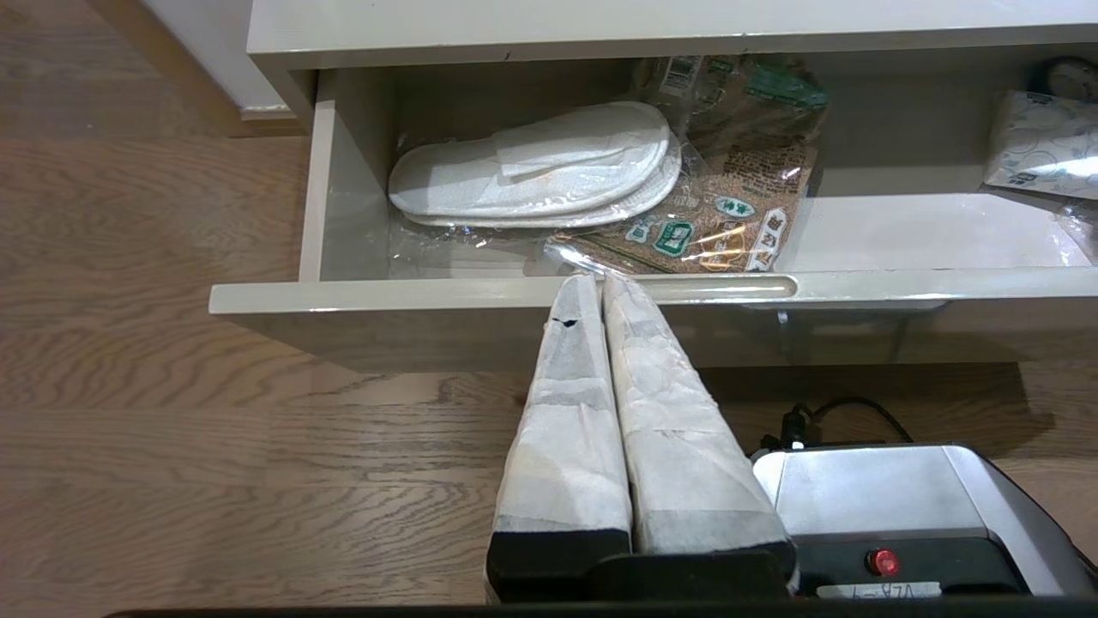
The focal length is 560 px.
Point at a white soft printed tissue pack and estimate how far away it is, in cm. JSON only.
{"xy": [1042, 161], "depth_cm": 51.1}
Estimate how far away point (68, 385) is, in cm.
94.0
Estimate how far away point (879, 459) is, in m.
0.629
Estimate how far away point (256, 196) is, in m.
1.014
